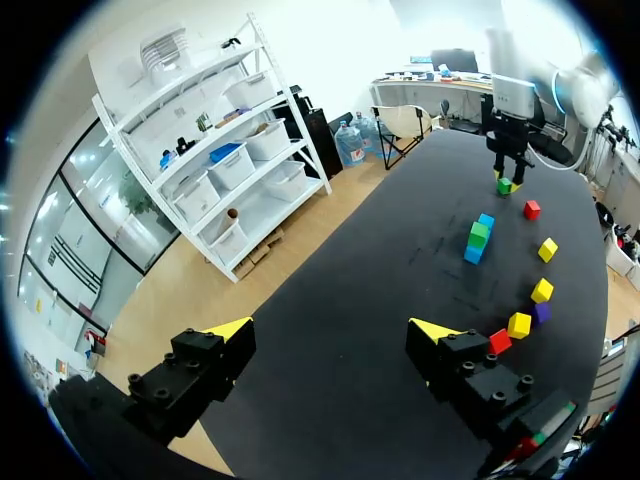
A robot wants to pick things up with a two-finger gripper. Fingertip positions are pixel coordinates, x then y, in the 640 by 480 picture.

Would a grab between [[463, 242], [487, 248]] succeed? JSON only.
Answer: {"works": true}

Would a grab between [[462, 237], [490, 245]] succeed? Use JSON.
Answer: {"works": true}

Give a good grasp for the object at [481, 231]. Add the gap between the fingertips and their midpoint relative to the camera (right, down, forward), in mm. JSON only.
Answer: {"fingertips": [[463, 238], [489, 249]], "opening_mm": 53, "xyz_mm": [257, -1, 305]}

